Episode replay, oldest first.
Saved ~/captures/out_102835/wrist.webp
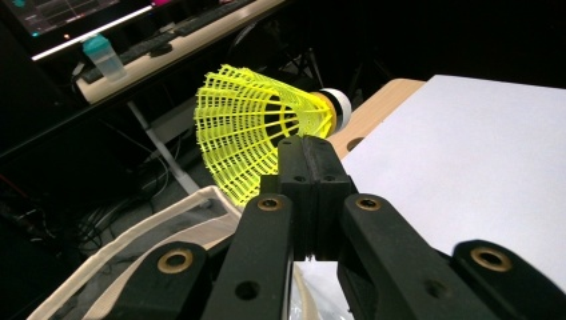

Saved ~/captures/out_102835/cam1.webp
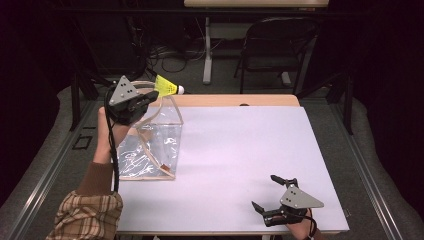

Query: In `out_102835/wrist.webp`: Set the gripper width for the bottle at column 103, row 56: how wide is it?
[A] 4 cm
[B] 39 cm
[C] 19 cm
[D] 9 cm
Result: D
